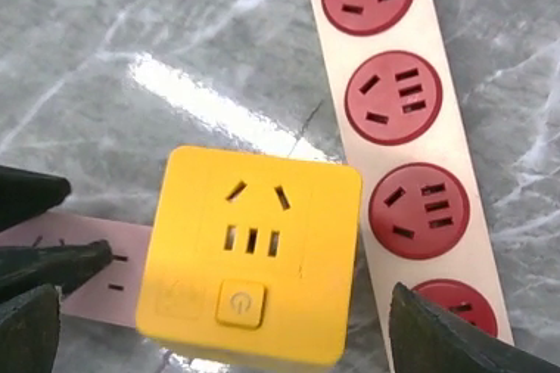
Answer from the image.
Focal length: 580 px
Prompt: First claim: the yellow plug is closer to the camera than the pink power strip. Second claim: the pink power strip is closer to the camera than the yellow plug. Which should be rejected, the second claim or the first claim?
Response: The second claim.

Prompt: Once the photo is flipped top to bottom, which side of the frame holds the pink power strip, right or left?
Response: Left.

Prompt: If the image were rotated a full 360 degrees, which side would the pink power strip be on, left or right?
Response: Left.

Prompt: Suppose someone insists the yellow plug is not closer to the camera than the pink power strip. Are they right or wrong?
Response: Wrong.

